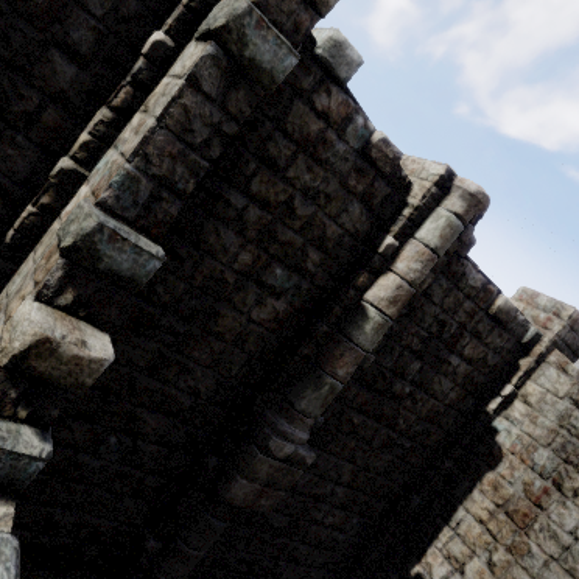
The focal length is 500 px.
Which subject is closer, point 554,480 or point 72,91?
point 72,91

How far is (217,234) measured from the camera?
21.6 ft

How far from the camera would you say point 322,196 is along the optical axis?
7.15m

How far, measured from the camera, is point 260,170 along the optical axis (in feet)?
21.5

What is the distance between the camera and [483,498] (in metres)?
10.1

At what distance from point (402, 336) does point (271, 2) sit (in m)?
5.95

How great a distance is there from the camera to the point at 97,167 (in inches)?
205

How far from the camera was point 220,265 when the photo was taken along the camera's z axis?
22.3 feet

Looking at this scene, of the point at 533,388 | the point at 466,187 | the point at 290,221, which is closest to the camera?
the point at 290,221

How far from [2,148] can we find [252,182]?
117 inches

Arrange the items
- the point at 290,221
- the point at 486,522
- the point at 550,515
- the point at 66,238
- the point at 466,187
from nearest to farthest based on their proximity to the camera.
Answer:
1. the point at 66,238
2. the point at 290,221
3. the point at 466,187
4. the point at 550,515
5. the point at 486,522

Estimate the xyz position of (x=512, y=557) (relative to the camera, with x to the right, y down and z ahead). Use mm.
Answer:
(3938, 4752, 9249)

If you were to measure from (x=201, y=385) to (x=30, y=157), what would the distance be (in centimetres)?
390

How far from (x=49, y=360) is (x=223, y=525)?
5.11 m

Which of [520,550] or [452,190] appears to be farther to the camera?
[520,550]

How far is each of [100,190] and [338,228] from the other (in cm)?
383

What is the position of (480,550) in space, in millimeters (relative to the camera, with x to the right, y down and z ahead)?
(3518, 4833, 9644)

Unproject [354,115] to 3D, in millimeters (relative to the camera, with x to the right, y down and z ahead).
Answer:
(871, -2405, 6893)

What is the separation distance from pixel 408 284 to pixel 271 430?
3.05 m

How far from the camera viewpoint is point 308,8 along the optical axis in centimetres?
499

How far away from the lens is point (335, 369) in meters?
7.70

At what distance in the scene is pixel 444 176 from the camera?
7678 millimetres
